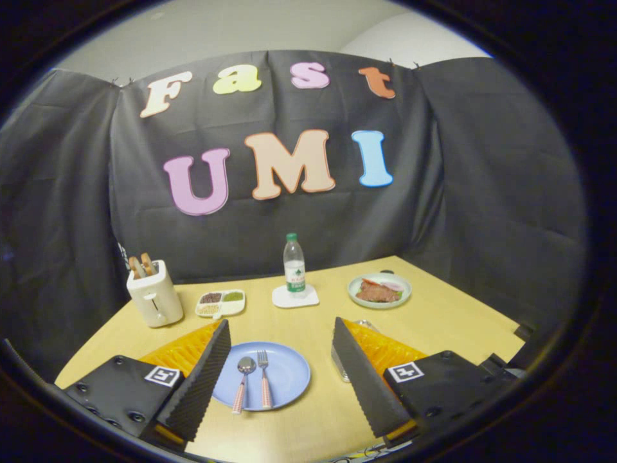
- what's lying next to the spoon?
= a fork
- Straight-line distance, the blue plate at (289,373) to the wooden table at (447,321)? Answer in centimetres. Number only.
= 41.2
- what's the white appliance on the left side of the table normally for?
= toasting bread
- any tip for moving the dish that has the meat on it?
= Keep it level and lift it by the rim so the food doesn't slide off.
